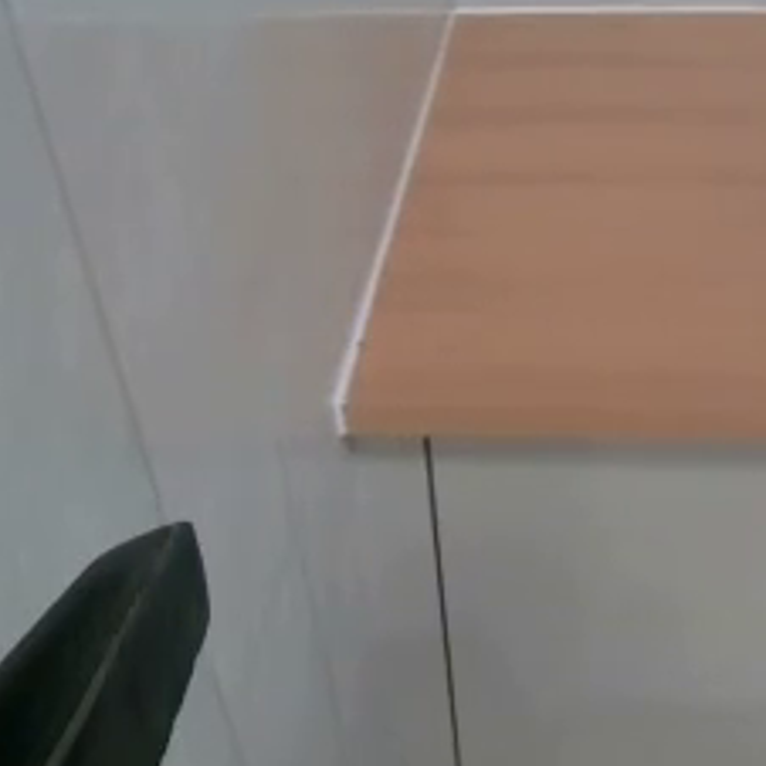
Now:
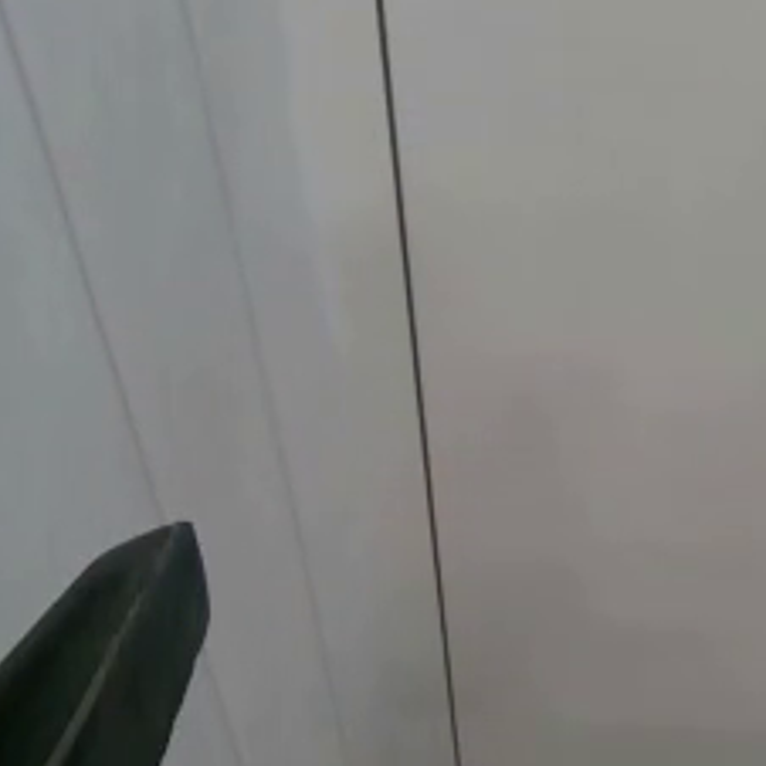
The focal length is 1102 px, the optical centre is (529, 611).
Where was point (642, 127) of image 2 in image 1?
[616, 588]
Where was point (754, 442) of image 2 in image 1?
[705, 763]
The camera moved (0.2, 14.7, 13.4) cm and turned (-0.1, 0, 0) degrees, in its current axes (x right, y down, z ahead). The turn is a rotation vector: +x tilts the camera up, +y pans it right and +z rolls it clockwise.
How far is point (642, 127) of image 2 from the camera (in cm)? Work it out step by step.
Same point in image 1: (616, 588)
Lens distortion: small
Without the rotation = (616, 588) rotated by (0.1, 0, 0) degrees = (616, 586)
Parallax in y = 586 - 127 = 459 px
Pixels from centre = 586 - 611 = -25 px
Depth = (focal length * move down - pixels from centre * move ahead) / parallax = (1102 * 14.7 - (-25) * 13.4) / 459 = (16199.4 - (-335)) / 459 = 16534.4 / 459 = 36.0 cm
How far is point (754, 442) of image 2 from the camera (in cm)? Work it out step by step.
Same point in image 1: (705, 763)
Lens distortion: small
Without the rotation = (705, 763) rotated by (0.1, 0, 0) degrees = (705, 761)
Parallax in y = 761 - 442 = 319 px
Pixels from centre = 761 - 611 = 150 px
Depth = (focal length * move down - pixels from centre * move ahead) / parallax = (1102 * 14.7 - 150 * 13.4) / 319 = (16199.4 - 2010) / 319 = 14189.4 / 319 = 44.5 cm
